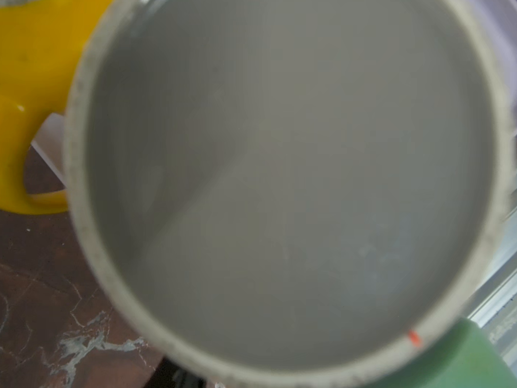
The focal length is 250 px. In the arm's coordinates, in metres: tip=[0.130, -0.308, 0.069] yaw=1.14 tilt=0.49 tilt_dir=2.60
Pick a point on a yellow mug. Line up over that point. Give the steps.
Yellow mug: at (5, 13)
Going straight down, the gripper lands at: (238, 261)
Gap right in the picture ≈ -0.054 m
Gap up in the picture ≈ 0.082 m
Picture right, in the arm's axes = (cos(yaw), sin(yaw)) = (cos(1.14), sin(1.14)) = (0.418, 0.909)
Picture up, in the arm's axes = (-sin(yaw), cos(yaw)) = (-0.909, 0.418)
Move = gap right × picture right + gap up × picture up = -0.054 × (0.418, 0.909) + 0.082 × (-0.909, 0.418) = (-0.097, -0.015) m
New position = tip + move = (0.130, -0.308) + (-0.097, -0.015) = (0.033, -0.323) m
Length of the move = √((-0.097)² + (-0.015)²) = 0.098 m
Lined up already (within 0.02 m)? 0.098 ≥ 0.02, so no
